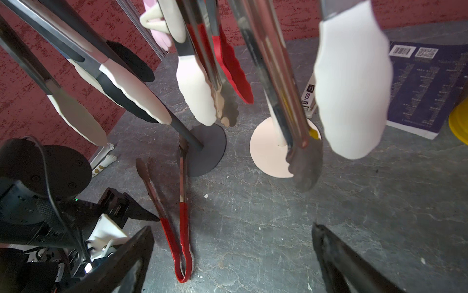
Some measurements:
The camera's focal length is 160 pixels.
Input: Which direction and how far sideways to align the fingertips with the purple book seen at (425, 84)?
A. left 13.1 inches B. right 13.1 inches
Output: B.
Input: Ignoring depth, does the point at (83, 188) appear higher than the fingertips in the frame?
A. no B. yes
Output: B.
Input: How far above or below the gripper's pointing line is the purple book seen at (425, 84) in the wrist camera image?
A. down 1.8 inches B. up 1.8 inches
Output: B.
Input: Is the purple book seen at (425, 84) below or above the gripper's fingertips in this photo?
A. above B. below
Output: A.
